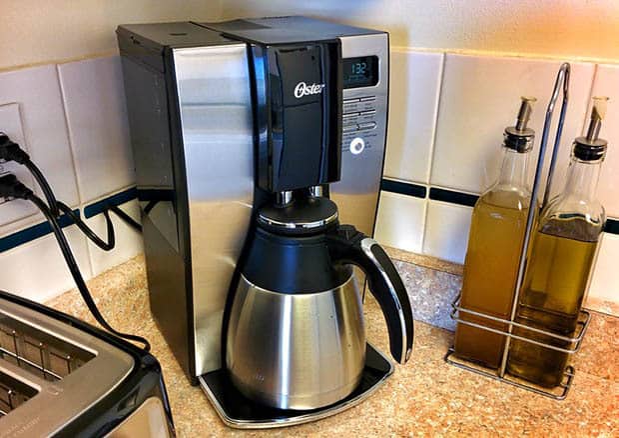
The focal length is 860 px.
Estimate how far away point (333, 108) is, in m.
0.741
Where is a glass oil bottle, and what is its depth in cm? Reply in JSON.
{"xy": [561, 262], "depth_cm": 80.9}
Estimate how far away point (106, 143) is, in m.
0.901
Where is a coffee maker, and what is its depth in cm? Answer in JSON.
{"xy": [264, 209], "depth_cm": 77.5}
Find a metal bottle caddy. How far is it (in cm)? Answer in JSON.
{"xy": [522, 264], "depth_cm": 80.9}
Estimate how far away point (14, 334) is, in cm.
68.1
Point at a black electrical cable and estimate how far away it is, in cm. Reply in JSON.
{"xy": [77, 271], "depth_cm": 84.4}
